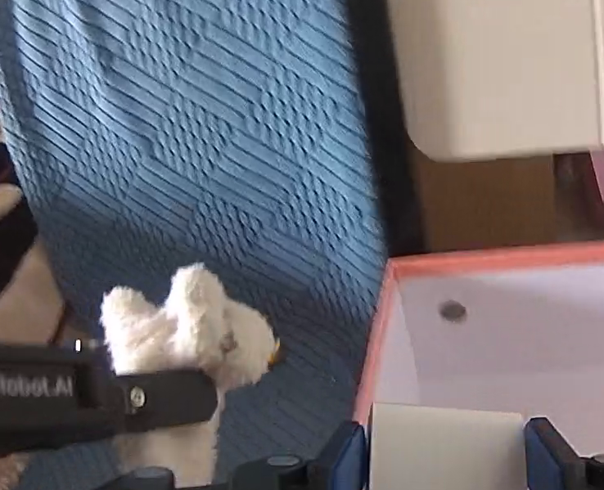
(1) is the point at (245, 177) further away than 0.2m from cam
Solution: Yes
(2) Which is more close to camera, the point at (0, 249) or the point at (395, 380)?
Solution: That would be the point at (395, 380).
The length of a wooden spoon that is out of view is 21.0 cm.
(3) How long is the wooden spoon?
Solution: 21.0 cm
(4) Estimate the camera's range to the point at (376, 80).
Solution: Depth: 0.382m.
(5) How far does the point near (445, 483) lie from the point of view of this shot?
Solution: Estimated at 0.114m.
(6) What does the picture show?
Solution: A gripper holds a pale block by a pink-rimmed box, with a fluffy white toy and another black arm over a blue textured cloth.
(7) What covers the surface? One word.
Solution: Cloth
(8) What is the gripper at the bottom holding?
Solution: It is holding a pale, flat-sided block between its jaws.
